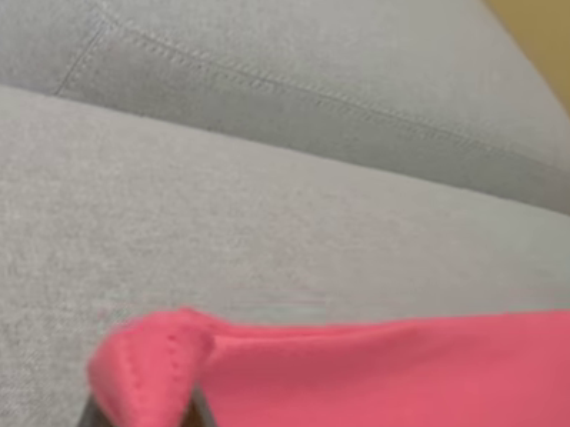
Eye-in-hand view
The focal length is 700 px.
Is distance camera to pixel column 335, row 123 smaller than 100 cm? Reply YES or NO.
YES
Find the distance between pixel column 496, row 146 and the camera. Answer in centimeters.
62 cm.
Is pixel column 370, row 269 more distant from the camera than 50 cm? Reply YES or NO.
NO
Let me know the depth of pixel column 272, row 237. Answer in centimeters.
It's about 27 cm away.
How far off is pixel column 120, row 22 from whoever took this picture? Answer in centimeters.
Around 44 cm.
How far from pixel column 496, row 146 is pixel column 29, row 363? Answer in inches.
It's about 20 in.
